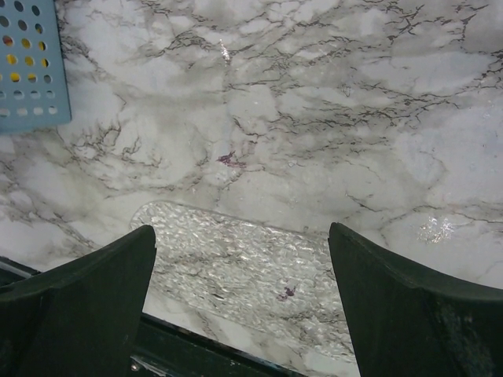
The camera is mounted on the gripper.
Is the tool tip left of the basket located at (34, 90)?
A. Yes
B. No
B. No

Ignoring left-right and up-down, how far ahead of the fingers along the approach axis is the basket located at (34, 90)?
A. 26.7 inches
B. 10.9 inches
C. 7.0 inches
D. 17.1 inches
C. 7.0 inches

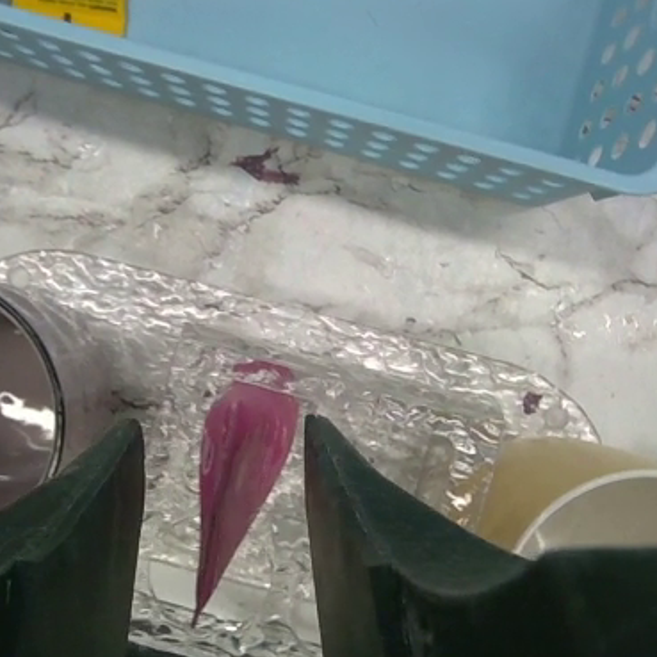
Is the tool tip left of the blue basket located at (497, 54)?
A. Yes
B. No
A. Yes

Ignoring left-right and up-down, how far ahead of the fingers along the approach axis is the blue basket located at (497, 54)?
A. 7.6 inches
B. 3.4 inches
A. 7.6 inches

